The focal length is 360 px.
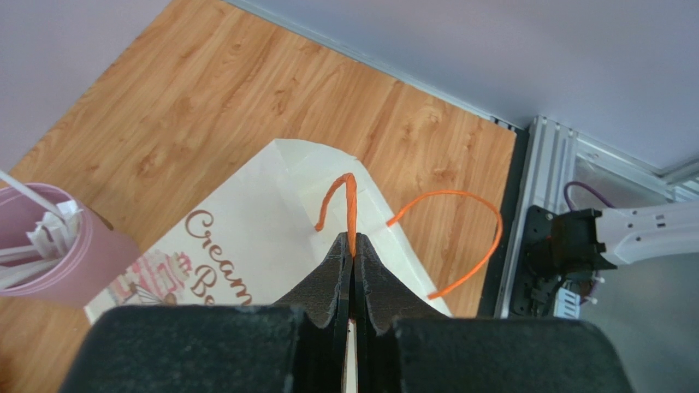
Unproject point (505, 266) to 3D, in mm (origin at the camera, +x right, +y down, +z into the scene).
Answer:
(251, 110, 585)

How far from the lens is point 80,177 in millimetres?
507

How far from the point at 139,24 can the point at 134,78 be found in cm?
10.4

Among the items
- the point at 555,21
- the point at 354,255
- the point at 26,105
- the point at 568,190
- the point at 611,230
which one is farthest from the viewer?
the point at 568,190

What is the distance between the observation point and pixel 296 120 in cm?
61.2

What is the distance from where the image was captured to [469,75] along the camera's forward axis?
681 mm

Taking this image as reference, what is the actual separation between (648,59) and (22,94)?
0.91m

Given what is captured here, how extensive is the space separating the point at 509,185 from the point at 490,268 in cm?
17.1

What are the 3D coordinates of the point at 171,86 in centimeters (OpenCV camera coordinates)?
(-30.6, -19.0, 58.9)

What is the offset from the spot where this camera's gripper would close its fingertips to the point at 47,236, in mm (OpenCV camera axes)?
(-281, 14, 173)

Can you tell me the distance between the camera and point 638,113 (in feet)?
2.09

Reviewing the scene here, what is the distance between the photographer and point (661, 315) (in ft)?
1.98

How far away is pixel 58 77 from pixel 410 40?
568mm

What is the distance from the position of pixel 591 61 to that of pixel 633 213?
0.963ft

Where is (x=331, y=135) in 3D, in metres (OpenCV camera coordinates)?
(-0.040, -0.111, 0.613)

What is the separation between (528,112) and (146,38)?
733mm

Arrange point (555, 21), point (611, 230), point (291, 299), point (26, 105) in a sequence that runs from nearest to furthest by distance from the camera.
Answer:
point (291, 299) < point (611, 230) < point (26, 105) < point (555, 21)

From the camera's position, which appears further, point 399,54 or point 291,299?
point 399,54

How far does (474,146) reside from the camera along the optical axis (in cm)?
66.6

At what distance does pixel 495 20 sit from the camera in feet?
1.89

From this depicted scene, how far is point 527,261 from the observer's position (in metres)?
0.58

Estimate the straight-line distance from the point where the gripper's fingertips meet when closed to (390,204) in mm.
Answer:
442

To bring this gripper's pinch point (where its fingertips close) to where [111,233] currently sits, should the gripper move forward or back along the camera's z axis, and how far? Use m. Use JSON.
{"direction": "forward", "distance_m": 0.258}

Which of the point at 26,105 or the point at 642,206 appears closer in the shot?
the point at 26,105

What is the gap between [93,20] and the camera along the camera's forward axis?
51.8cm

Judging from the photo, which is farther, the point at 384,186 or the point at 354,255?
the point at 384,186

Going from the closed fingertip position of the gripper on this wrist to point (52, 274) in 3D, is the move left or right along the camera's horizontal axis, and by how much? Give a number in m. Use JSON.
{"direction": "left", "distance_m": 0.279}
